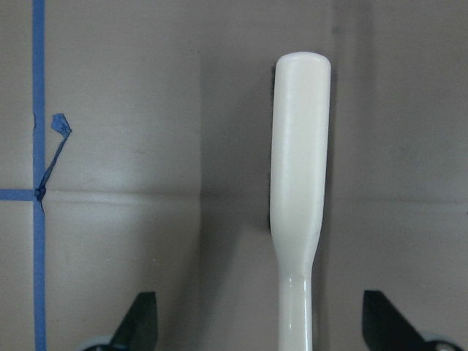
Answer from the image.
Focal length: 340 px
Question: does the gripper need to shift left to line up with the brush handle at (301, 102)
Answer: No

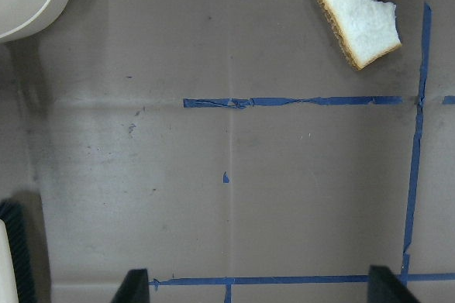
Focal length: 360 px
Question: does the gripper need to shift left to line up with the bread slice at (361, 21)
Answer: No

